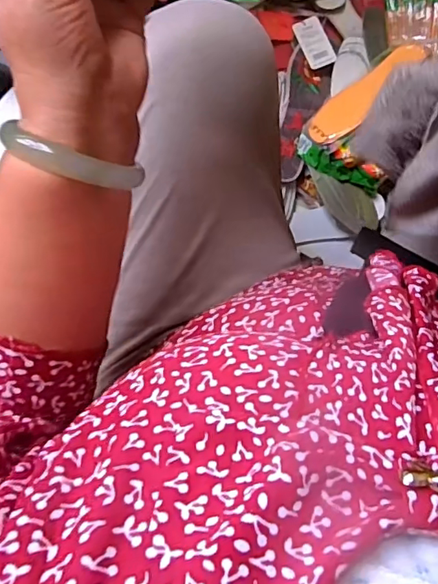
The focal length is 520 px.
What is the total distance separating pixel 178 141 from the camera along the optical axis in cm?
39.3

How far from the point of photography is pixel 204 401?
0.797 feet

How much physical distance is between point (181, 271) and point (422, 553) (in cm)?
27.1

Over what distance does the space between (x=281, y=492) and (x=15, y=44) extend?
237 mm

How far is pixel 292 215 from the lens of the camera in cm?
81.1

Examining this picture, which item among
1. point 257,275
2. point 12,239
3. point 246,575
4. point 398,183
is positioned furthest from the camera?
point 257,275

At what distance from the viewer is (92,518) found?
0.207m

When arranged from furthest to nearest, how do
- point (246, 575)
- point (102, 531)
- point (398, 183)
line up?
1. point (398, 183)
2. point (102, 531)
3. point (246, 575)

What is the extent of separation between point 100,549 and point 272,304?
16.8 cm

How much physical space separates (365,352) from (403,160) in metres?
0.168

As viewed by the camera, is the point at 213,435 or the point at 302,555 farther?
the point at 213,435

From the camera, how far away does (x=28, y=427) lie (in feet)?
0.978

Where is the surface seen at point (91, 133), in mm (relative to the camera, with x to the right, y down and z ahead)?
(-63, -84, 274)

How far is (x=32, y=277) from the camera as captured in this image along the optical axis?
0.967 ft

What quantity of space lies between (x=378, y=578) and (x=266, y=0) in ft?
2.731

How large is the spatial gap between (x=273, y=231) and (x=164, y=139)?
120mm

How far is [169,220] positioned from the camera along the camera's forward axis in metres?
0.408

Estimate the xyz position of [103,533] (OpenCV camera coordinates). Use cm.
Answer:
(-3.6, 8.0, 20.2)

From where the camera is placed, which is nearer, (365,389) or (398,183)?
(365,389)

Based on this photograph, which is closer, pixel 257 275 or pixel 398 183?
pixel 398 183

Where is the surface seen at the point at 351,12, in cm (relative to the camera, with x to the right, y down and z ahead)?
(22.1, -46.9, 77.8)

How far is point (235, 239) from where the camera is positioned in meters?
0.413

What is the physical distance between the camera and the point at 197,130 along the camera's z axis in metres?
0.392
